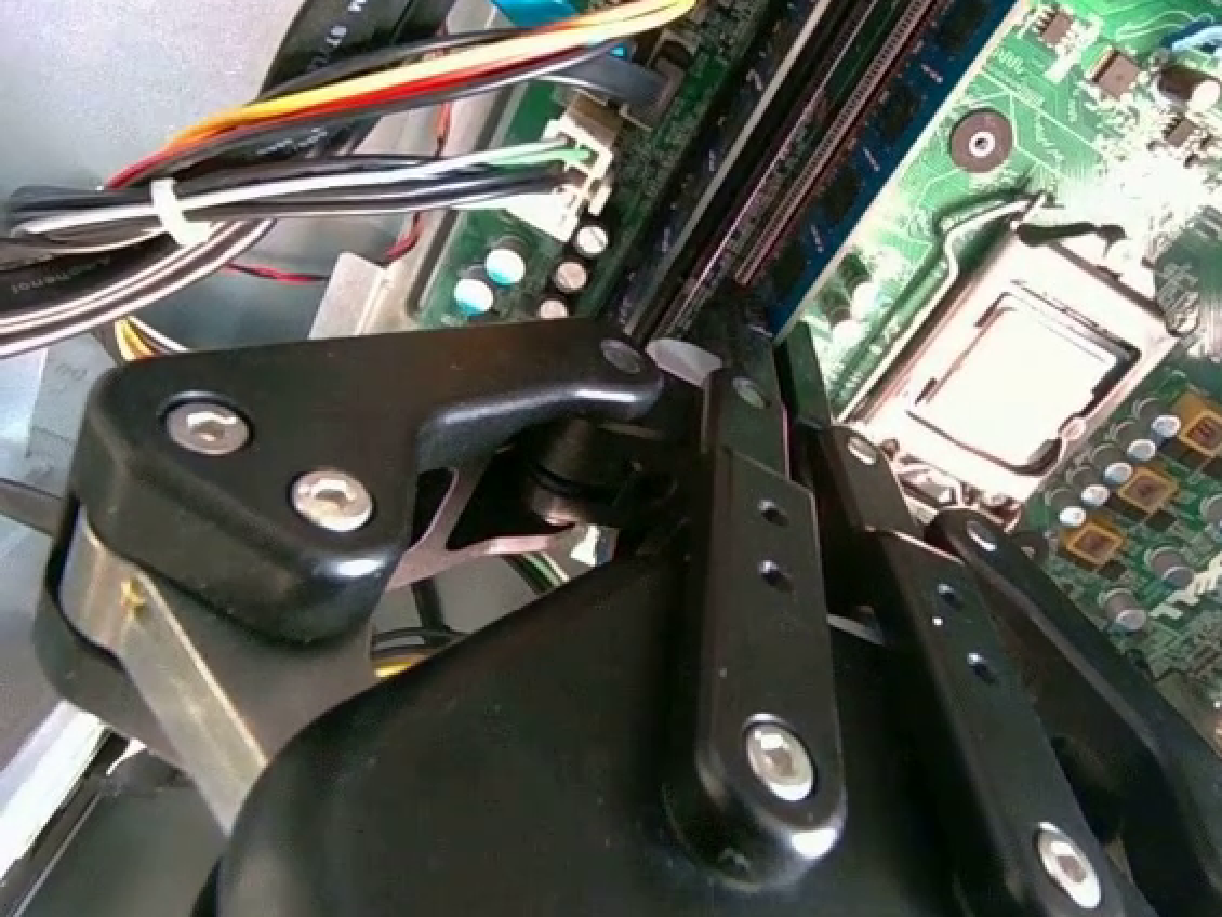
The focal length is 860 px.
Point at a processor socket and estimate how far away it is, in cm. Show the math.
Pixel: (1041, 347)
Opposite edges: (924, 462), (1109, 276)
Apparent span = √((1109 − 924)² + (462 − 276)²) = 262 px
Real span ≈ 5.5 cm
Depth = focal length × real span / apparent span = 860 × 5.5 / 262 = 18.1 cm
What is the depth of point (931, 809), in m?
0.076
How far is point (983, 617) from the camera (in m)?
0.096
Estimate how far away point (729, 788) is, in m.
0.062
